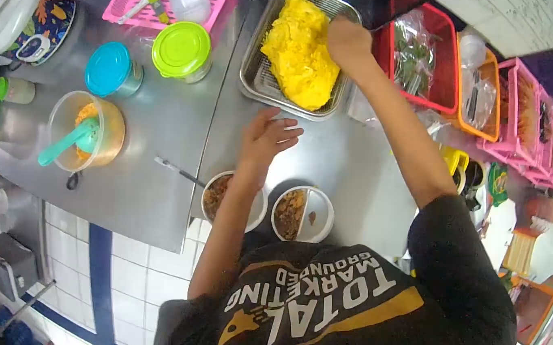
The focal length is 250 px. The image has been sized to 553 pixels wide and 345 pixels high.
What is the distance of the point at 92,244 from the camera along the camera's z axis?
4.261 feet

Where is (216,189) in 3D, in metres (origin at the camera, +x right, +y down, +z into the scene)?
(-0.115, 0.033, 0.475)

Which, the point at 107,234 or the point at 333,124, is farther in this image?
the point at 107,234

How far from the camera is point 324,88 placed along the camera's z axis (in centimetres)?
48.6

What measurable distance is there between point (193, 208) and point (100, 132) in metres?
0.270

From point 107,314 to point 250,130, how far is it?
6.309 feet

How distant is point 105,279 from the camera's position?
133.6 centimetres

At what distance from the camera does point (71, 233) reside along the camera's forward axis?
1.251 meters

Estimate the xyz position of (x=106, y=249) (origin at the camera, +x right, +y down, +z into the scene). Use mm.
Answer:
(-1112, 507, 1312)

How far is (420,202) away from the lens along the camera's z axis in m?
0.322

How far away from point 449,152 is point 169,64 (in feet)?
2.201

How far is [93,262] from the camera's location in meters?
1.311

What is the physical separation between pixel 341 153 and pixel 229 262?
37.1cm

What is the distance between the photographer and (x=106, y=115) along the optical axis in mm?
449

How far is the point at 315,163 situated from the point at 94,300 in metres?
1.955

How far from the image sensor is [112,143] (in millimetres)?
458

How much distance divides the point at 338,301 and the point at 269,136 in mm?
248

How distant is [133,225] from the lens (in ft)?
1.756

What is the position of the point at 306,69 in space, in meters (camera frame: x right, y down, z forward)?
(0.060, -0.207, 0.474)
